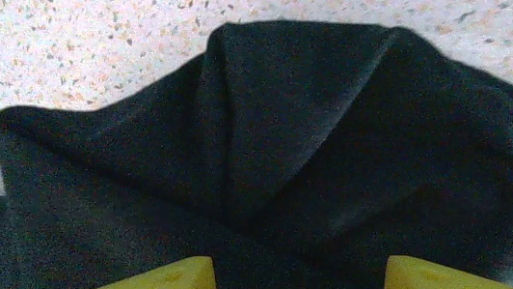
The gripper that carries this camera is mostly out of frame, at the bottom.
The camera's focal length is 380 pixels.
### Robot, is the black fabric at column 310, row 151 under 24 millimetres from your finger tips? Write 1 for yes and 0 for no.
0

